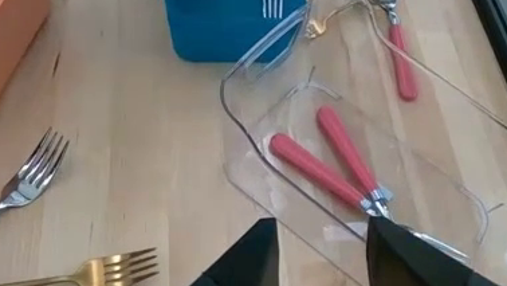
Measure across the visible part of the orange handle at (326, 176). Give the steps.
Actual size ~ 9.6 cm
Edges: (271, 138), (361, 200)
Size in pixels = sqrt((361 - 271)**2 + (200 - 138)**2) = 109 px
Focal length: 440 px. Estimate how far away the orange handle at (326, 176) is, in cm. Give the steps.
Depth = focal length * actual size / size in pixels = 440 * 9.6 / 109 = 38.8 cm
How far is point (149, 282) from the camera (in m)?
0.327
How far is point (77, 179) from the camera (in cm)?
35.1
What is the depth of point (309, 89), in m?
0.439
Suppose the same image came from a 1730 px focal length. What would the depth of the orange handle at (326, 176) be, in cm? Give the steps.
Depth = focal length * actual size / size in pixels = 1730 * 9.6 / 109 = 152.4 cm
